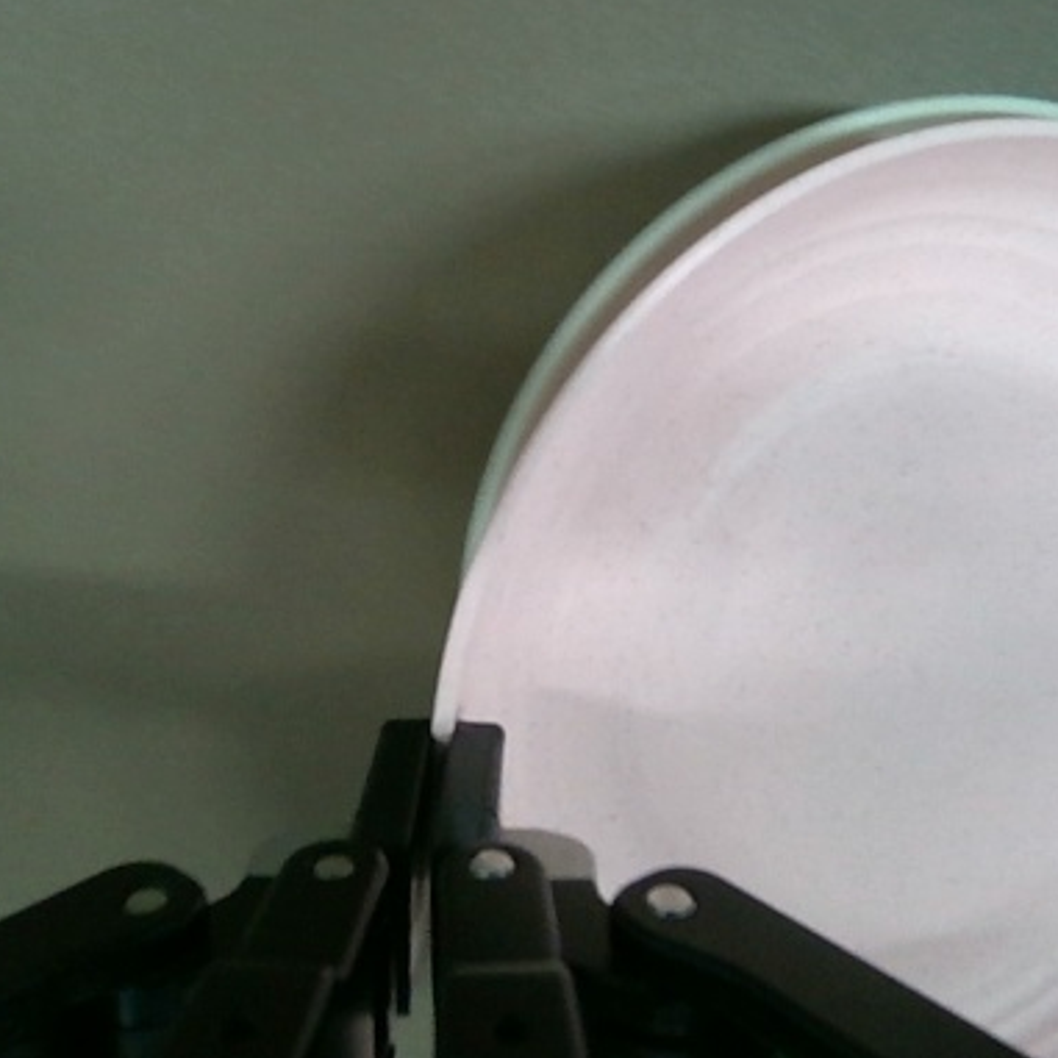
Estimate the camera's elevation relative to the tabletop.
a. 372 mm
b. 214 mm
b.
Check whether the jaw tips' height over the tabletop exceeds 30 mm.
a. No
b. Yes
b.
